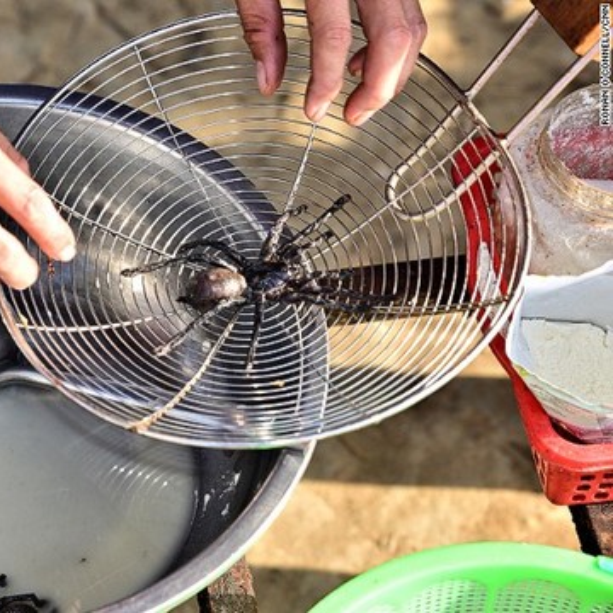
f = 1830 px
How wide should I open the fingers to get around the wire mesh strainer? Around 300 mm, I'd say.
